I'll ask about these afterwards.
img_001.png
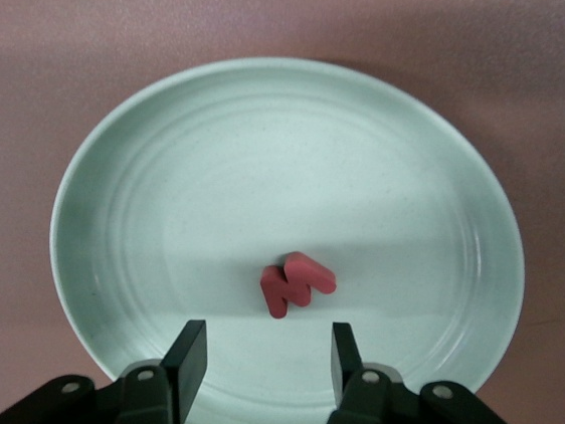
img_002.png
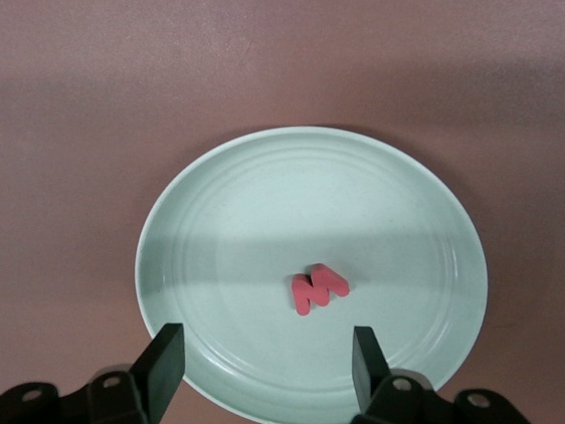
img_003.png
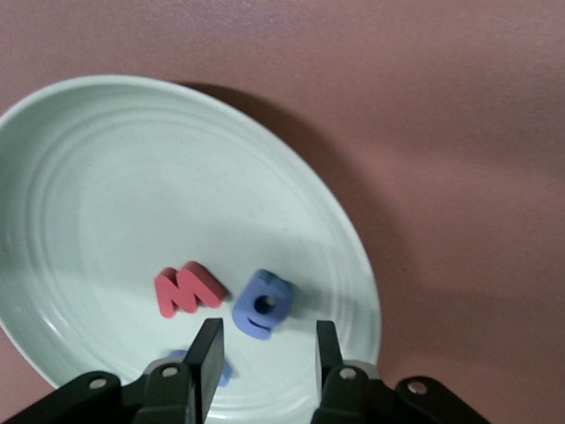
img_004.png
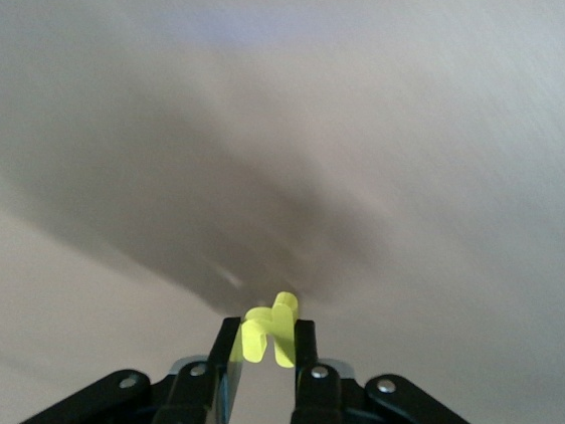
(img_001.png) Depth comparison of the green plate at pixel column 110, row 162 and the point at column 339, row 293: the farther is the point at column 339, row 293.
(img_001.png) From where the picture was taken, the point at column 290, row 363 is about 211 millimetres away.
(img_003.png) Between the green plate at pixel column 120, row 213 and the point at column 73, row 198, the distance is 26 millimetres.
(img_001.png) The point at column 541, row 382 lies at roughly 202 millimetres from the camera.
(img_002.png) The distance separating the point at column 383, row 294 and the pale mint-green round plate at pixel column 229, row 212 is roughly 107 millimetres.
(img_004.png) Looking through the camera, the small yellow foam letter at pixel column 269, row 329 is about 155 millimetres away.
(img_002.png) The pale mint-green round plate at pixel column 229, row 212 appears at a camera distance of 234 millimetres.
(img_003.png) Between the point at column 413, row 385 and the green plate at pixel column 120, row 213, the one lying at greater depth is the green plate at pixel column 120, row 213.
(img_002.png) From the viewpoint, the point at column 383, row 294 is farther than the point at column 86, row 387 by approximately 128 millimetres.
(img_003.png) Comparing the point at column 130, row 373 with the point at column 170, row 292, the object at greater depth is the point at column 130, row 373.
